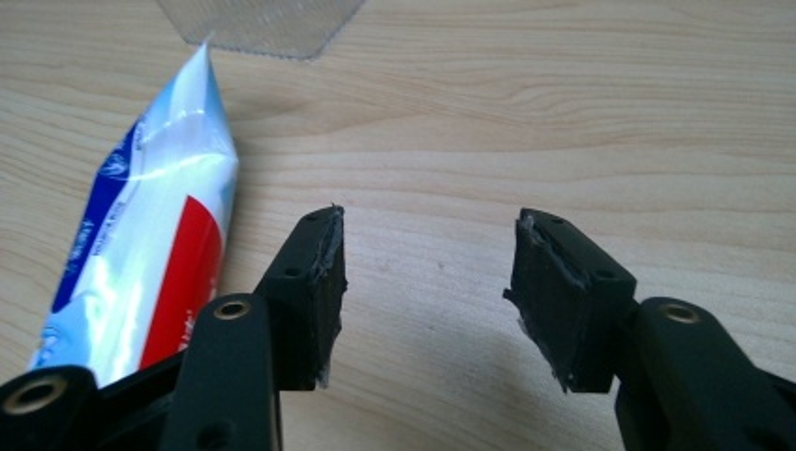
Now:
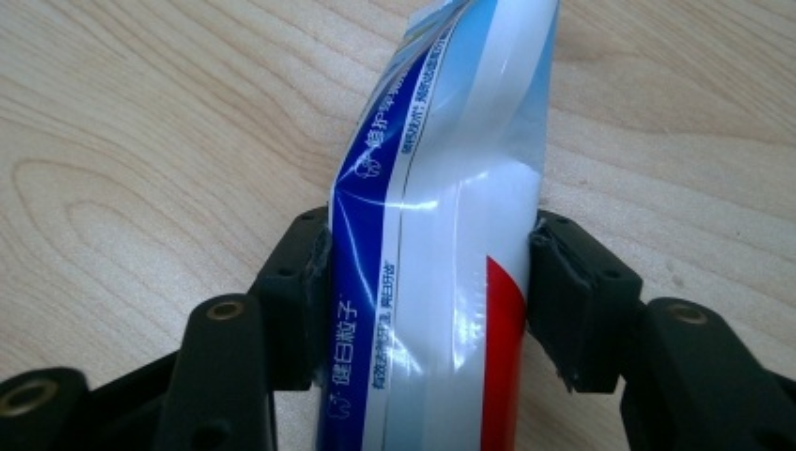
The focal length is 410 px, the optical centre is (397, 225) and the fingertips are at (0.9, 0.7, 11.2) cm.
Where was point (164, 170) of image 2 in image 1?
[31, 233]
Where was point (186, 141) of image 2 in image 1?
[49, 215]
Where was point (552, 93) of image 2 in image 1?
[270, 130]
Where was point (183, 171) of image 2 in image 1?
[43, 231]
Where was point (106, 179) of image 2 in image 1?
out of view
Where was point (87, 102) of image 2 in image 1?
out of view
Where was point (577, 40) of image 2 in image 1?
[283, 103]
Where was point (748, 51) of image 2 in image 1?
[383, 81]
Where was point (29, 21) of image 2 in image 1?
out of view
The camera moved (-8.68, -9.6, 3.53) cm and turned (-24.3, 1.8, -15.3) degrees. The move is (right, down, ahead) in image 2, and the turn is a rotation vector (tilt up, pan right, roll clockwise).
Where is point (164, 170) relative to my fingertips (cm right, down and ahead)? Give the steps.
Same point in image 1: (31, 233)
Lens distortion: small
Corrected for the turn = (31, 233) rotated by (24.3, -1.8, 15.3) degrees = (-12, -75)
Shift in y = -75 - 170 = -245 px
Pixels from centre = -75 - 225 = -300 px
Depth = (focal length * move down - pixels from centre * move ahead) / shift = (410 * (-9.6) - (-300) * 3.53) / (-245) = (-3936 - (-1059)) / (-245) = -2877 / (-245) = 11.7 cm
Right of the camera = (x - centre x) * depth / focal length = (164 - 397) * 11.7 / 410 = -6.6 cm
Down from the camera = (y - centre y) * depth / focal length = (170 - 225) * 11.7 / 410 = -1.6 cm
From the fingertips = (right, down, depth) - fingertips = (-6.6, -1.6, 11.7) - (0.9, 0.7, 11.2) = (-7.5, -2.3, 0.5) cm
Would the fingertips close on that exact spot? no
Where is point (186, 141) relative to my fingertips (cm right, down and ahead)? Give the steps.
Same point in image 1: (49, 215)
Lens distortion: small
Corrected for the turn = (49, 215) rotated by (24.3, -1.8, 15.3) degrees = (8, -93)
Shift in y = -93 - 141 = -234 px
Pixels from centre = -93 - 225 = -318 px
Depth = (focal length * move down - pixels from centre * move ahead) / shift = (410 * (-9.6) - (-318) * 3.53) / (-234) = (-3936 - (-1122.54)) / (-234) = -2813.46 / (-234) = 12.0 cm
Right of the camera = (x - centre x) * depth / focal length = (186 - 397) * 12.0 / 410 = -6.2 cm
Down from the camera = (y - centre y) * depth / focal length = (141 - 225) * 12.0 / 410 = -2.5 cm
From the fingertips = (right, down, depth) - fingertips = (-6.2, -2.5, 12.0) - (0.9, 0.7, 11.2) = (-7.1, -3.2, 0.8) cm
Would the fingertips close on that exact spot? no
